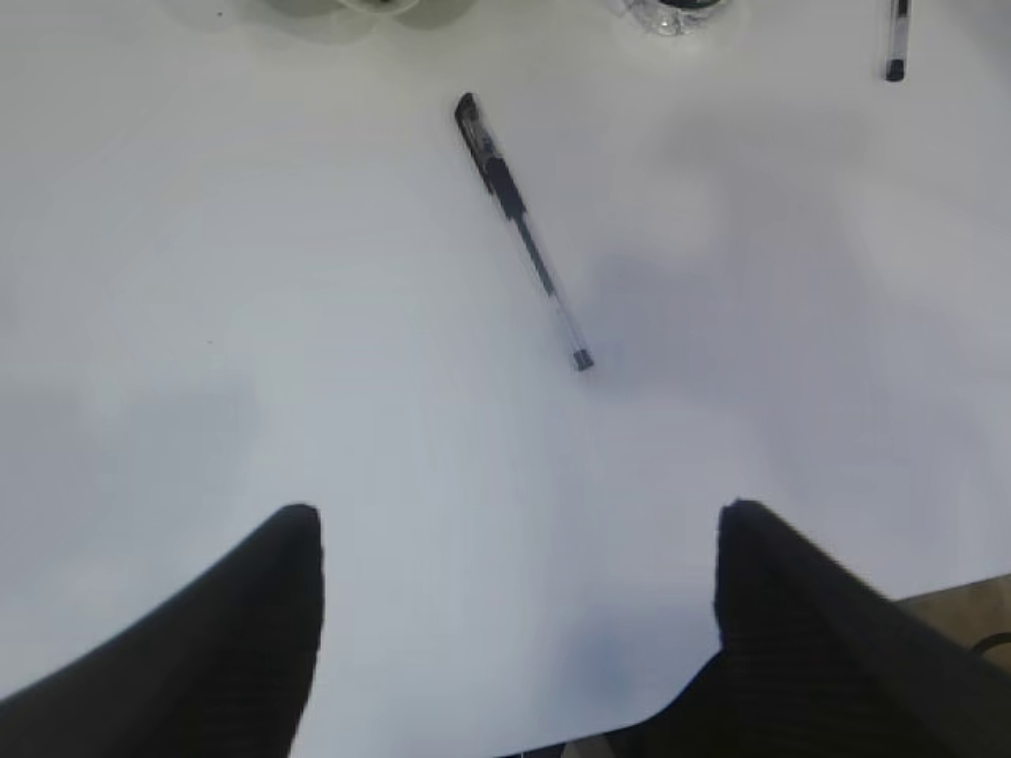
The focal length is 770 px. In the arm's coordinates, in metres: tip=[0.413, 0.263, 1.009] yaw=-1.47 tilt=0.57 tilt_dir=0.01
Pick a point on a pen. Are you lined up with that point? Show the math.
Pen: at (493, 169)
Spot straight below the gripper: (479, 527)
Error right in the image ≈ 0.002 m
Error up in the image ≈ 0.173 m
Image right, in the arm's axes = (cos(yaw), sin(yaw)) = (cos(-1.47), sin(-1.47)) = (0.101, -0.995)
Image up, in the arm's axes = (-sin(yaw), cos(yaw)) = (0.995, 0.101)
Move = error right × image right + error up × image up = 0.002 × (0.101, -0.995) + 0.173 × (0.995, 0.101) = (0.172, 0.015) m
Target = tip + move = (0.413, 0.263) + (0.172, 0.015) = (0.585, 0.278) m
Distance to move = √(0.172² + 0.015²) = 0.173 m
Lined up (within 0.02 m)? 0.173 ≥ 0.02, so no
